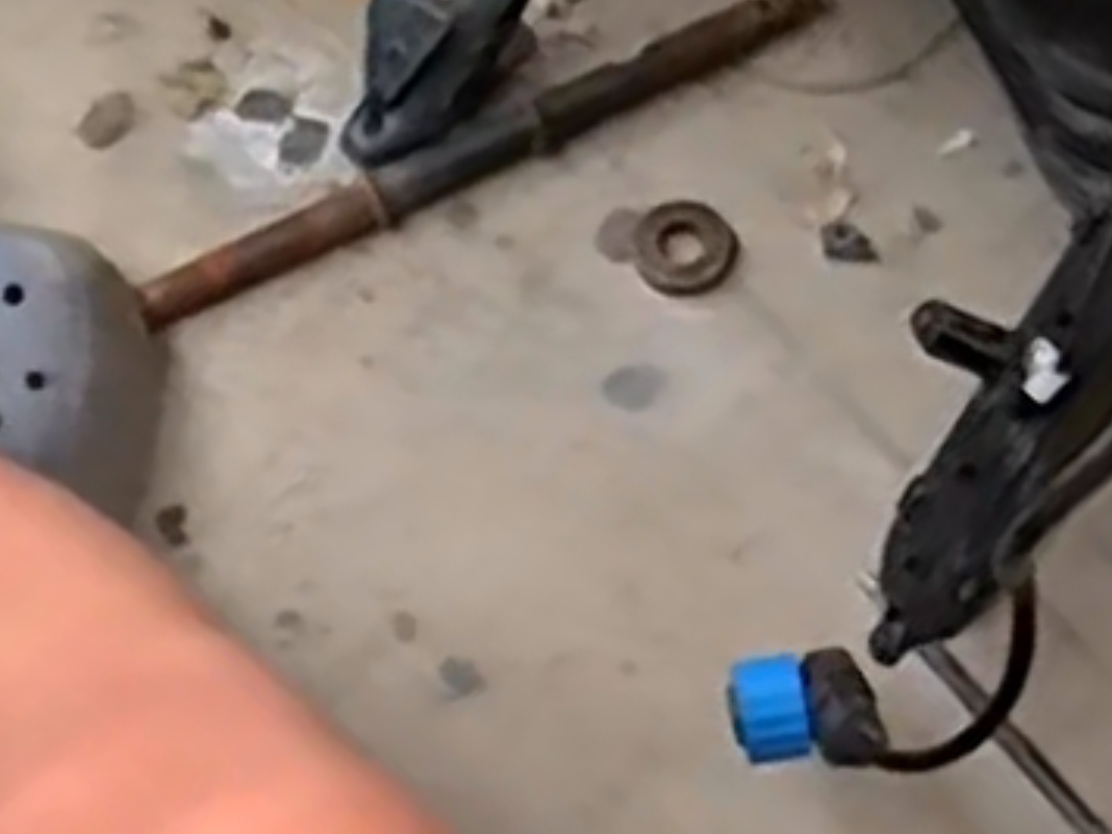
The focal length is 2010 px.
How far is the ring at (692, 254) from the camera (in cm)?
70.9
